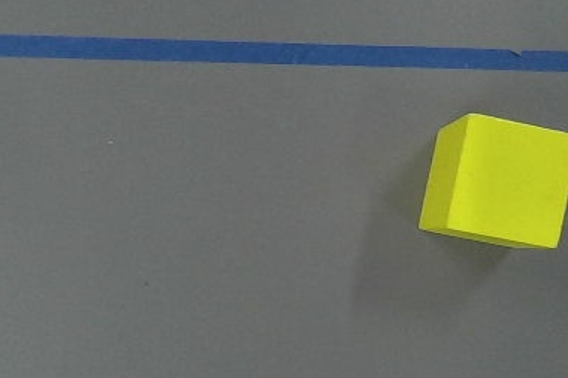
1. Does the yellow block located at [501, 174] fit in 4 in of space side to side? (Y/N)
Y
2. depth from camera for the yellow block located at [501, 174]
0.289 m
